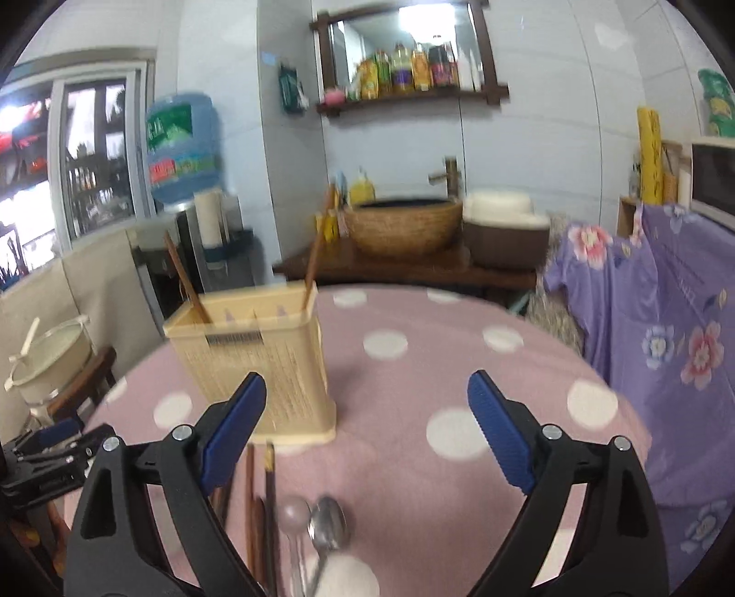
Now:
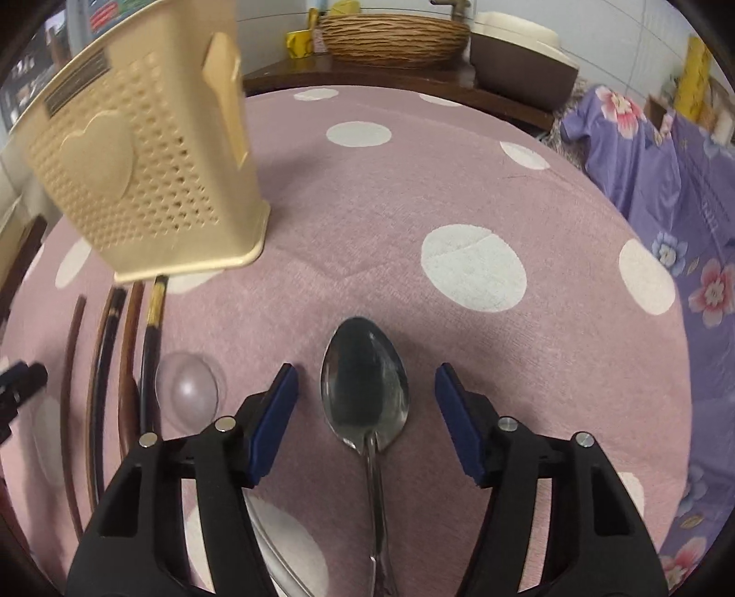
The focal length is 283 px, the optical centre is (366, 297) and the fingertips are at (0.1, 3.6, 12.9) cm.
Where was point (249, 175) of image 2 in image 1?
[327, 392]
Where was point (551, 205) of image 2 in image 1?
[517, 376]
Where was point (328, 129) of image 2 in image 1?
[364, 339]
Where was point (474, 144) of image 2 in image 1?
[464, 341]
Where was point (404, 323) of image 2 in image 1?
[419, 471]
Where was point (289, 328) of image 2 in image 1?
[358, 477]
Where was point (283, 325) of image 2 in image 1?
[354, 476]
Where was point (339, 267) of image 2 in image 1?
[382, 443]
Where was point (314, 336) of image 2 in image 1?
[372, 482]
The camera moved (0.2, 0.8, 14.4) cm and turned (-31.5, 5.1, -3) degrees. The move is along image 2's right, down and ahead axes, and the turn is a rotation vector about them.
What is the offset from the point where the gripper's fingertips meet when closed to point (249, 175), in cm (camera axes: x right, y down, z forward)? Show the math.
Same point in image 1: (327, 392)
Lens distortion: too large to triangulate
Depth by eye ≈ 14.6 cm
Right of the camera ≈ -6.9 cm
Down from the camera ≈ -7.2 cm
Offset = (right, down, depth) − fingertips = (-6.9, -7.2, 14.6) − (0.1, 3.6, 12.9) = (-7.0, -10.8, 1.7) cm
Between the fingers? no
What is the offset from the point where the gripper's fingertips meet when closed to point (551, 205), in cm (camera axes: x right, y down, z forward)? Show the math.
Same point in image 1: (517, 376)
Lens distortion: too large to triangulate
Depth by eye ≈ 20.0 cm
Right of the camera ≈ 16.4 cm
Down from the camera ≈ -8.1 cm
Offset = (right, down, depth) − fingertips = (16.4, -8.1, 20.0) − (0.1, 3.6, 12.9) = (16.3, -11.7, 7.1) cm
Between the fingers? no
